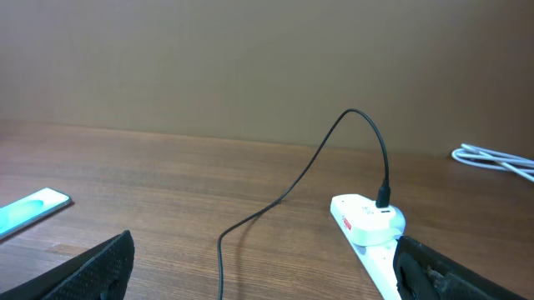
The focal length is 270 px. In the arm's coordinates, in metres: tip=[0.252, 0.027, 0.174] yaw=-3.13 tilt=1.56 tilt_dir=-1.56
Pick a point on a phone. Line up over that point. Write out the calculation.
Phone: at (22, 212)
Going straight down, the gripper lands: below the image
Offset right in the image ≈ -0.337 m
Offset up in the image ≈ 0.231 m
Image right, in the arm's axes = (cos(yaw), sin(yaw)) = (cos(-3.13), sin(-3.13)) = (-1.000, -0.012)
Image up, in the arm's axes = (-sin(yaw), cos(yaw)) = (0.012, -1.000)
Move = offset right × image right + offset up × image up = -0.337 × (-1.000, -0.012) + 0.231 × (0.012, -1.000) = (0.340, -0.227) m
New position = tip + move = (0.252, 0.027) + (0.340, -0.227) = (0.592, -0.200) m
Length of the move = √(0.340² + (-0.227)²) = 0.409 m
Lined up to begin with (within 0.02 m)? 0.409 ≥ 0.02, so no
